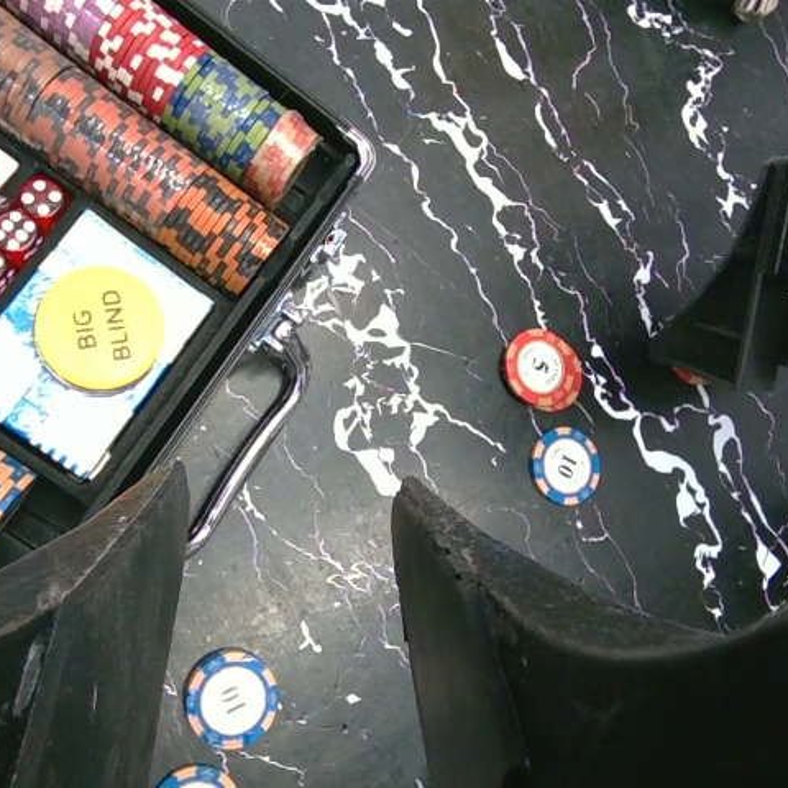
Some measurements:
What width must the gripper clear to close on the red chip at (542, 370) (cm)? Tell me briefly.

4.6 centimeters

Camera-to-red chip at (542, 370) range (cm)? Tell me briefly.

Depth: 36.5 centimeters.

